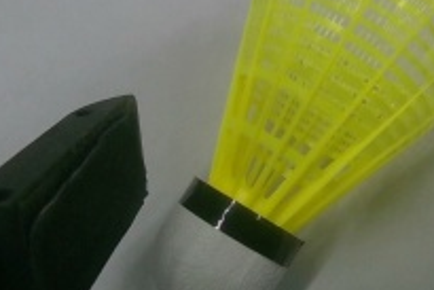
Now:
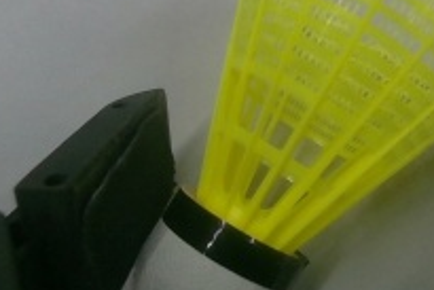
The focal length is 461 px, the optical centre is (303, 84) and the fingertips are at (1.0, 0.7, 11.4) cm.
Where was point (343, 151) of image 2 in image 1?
[332, 141]
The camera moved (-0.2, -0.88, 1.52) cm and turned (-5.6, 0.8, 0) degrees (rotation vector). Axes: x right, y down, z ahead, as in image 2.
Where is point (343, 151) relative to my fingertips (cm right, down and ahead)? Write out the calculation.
Same point in image 1: (332, 141)
Lens distortion: small
With the camera's turn undone = (332, 141) rotated by (5.6, -0.8, 0) degrees = (325, 96)
Shift in y = 96 − 151 = -55 px
Pixels from centre = 96 − 84 = 12 px
Depth = (focal length × move down − pixels from centre × move ahead) ÷ shift = (461 × (-0.88) − 12 × 1.52) ÷ (-55) = (-405.68 − 18.24) ÷ (-55) = -423.92 ÷ (-55) = 7.7 cm
Right of the camera = (x − centre x) × depth ÷ focal length = (343 − 303) × 7.7 ÷ 461 = 0.7 cm
Down from the camera = (y − centre y) × depth ÷ focal length = (151 − 84) × 7.7 ÷ 461 = 1.1 cm
Offset = (right, down, depth) − fingertips = (0.7, 1.1, 7.7) − (1.0, 0.7, 11.4) = (-0.3, 0.4, -3.7) cm
Between the fingers? maybe
